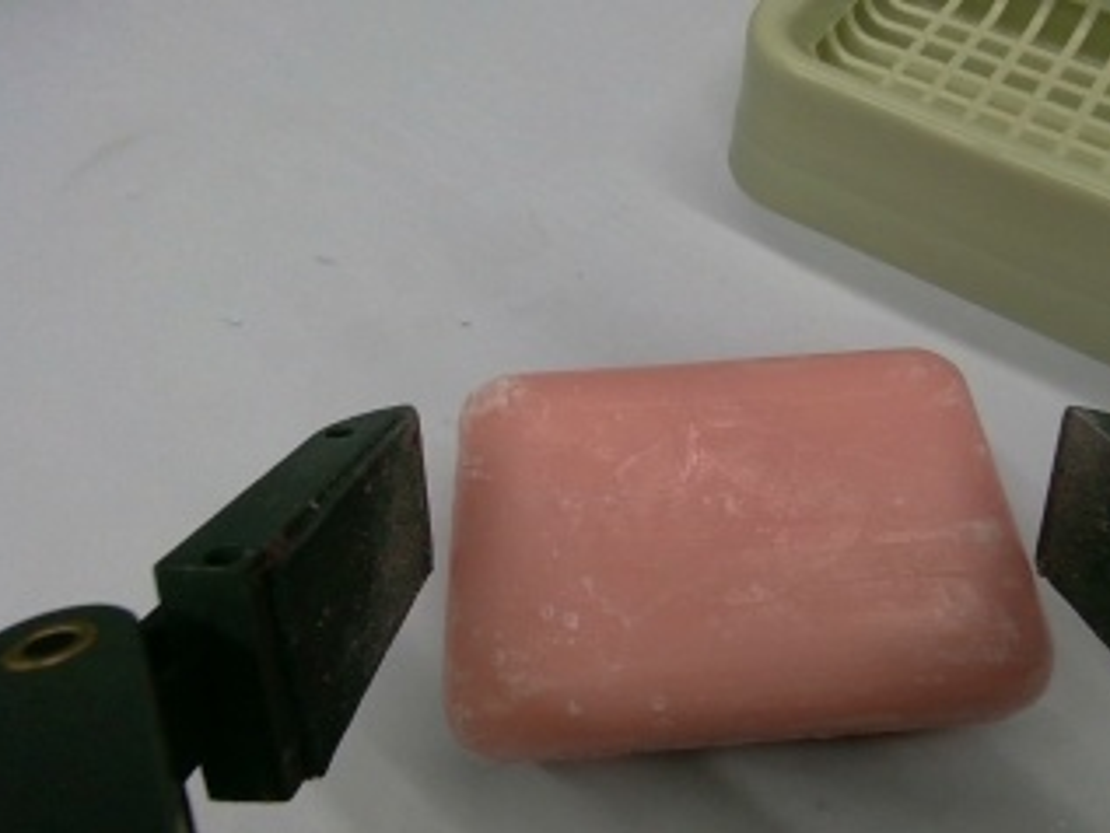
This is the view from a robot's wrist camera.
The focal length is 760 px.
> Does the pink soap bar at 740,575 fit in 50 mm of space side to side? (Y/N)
N
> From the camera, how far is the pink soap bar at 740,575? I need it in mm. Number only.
96
